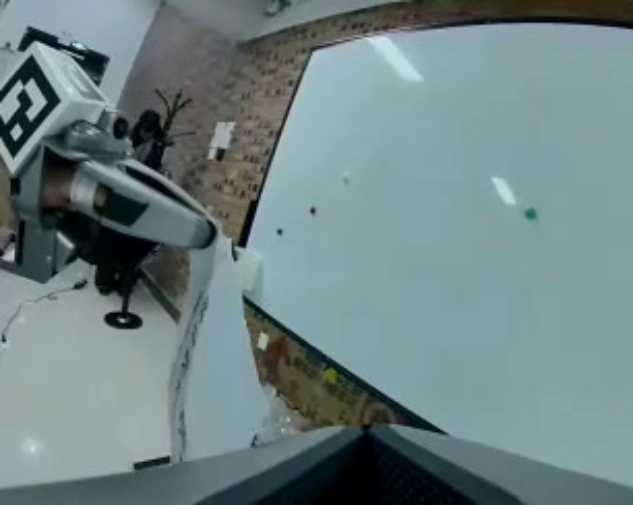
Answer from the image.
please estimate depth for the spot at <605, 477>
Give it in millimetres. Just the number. 287
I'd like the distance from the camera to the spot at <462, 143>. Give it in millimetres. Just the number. 563
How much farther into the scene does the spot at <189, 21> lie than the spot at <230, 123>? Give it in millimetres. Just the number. 1540
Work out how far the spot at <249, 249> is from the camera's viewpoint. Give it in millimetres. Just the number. 1032
